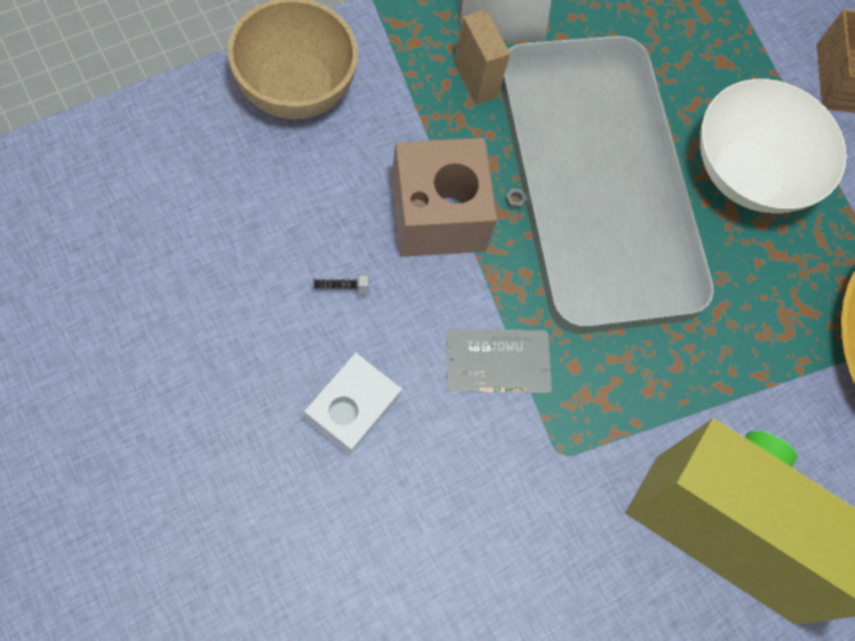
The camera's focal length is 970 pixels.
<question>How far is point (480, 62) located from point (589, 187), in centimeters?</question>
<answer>14.7 cm</answer>
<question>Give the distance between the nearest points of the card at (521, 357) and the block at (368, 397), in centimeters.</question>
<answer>4.0 cm</answer>
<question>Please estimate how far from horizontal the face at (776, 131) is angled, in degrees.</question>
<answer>51°</answer>
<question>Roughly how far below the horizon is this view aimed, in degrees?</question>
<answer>69°</answer>
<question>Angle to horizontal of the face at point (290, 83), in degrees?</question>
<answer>0°</answer>
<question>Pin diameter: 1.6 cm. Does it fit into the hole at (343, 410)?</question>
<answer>yes</answer>
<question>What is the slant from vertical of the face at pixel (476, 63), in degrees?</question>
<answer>0°</answer>
